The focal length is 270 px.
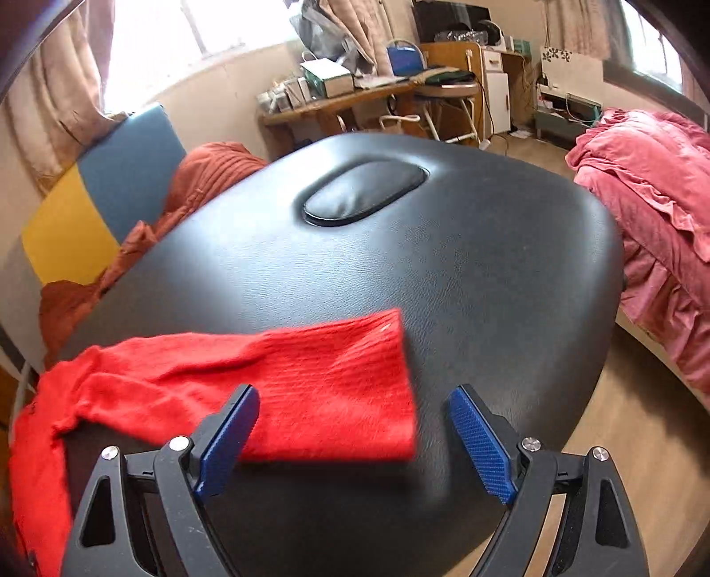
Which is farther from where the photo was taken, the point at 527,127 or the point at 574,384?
the point at 527,127

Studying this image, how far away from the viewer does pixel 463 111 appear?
3.723 feet

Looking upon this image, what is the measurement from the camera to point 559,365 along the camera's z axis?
126mm

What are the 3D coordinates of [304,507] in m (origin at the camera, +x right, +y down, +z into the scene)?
(-0.026, 0.104, 0.116)

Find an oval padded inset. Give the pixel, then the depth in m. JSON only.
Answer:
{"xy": [364, 191], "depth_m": 0.293}

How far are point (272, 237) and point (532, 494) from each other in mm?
297

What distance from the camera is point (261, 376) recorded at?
0.162 meters

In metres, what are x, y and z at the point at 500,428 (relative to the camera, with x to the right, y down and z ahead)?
(0.052, 0.042, 0.081)

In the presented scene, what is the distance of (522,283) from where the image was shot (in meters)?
0.168

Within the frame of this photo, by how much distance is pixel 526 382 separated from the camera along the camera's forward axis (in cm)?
12.7

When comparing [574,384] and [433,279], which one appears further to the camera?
[433,279]

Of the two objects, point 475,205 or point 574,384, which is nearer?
point 574,384

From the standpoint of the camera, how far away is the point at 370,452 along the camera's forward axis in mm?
120

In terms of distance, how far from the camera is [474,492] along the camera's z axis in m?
0.101

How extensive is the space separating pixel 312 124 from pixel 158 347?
1.115 metres

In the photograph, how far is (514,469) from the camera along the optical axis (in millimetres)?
62

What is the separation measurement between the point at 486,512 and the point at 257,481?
0.408 ft

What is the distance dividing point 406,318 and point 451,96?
4.515 ft
